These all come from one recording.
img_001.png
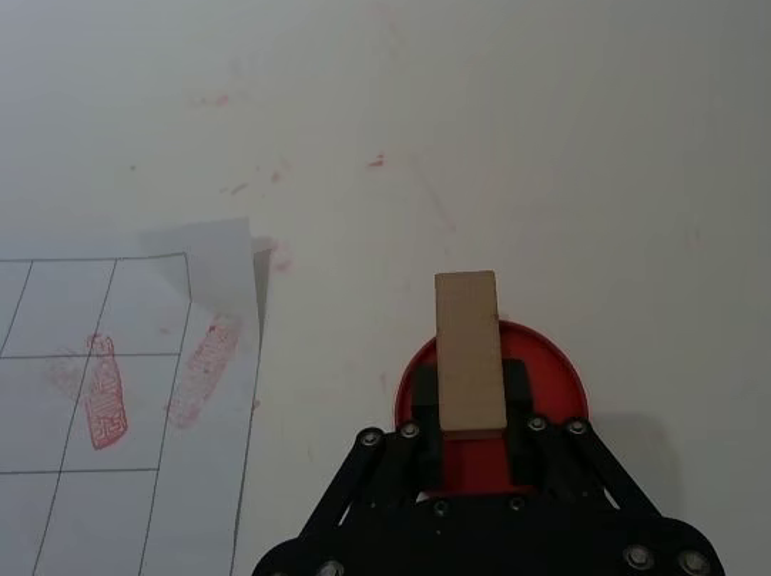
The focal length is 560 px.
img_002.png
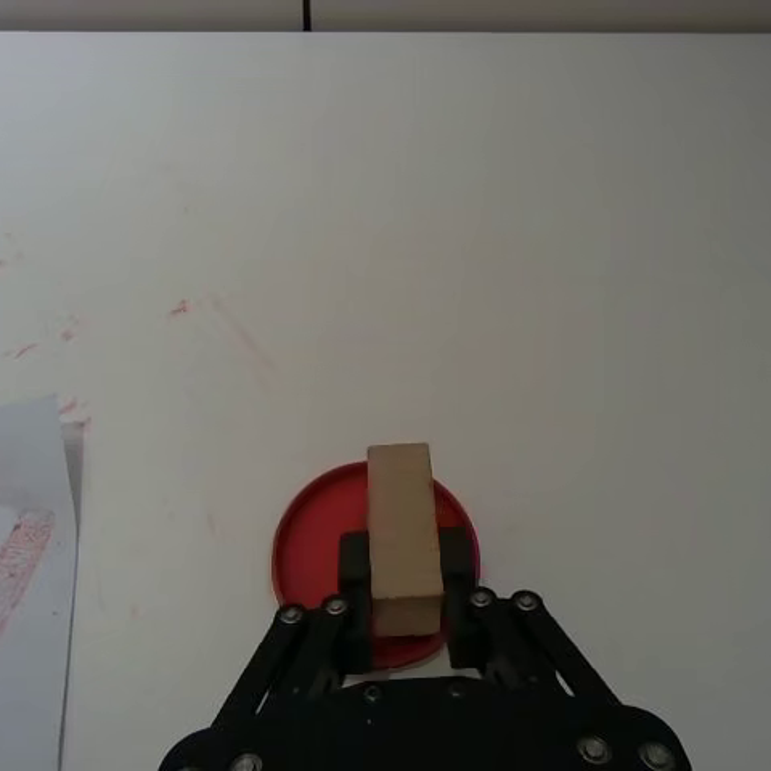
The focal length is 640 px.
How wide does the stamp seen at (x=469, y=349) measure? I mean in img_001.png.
0.018 meters.

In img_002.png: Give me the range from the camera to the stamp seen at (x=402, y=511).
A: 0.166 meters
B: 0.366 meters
A

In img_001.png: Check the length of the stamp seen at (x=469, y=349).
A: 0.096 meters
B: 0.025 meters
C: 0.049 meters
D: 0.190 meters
C

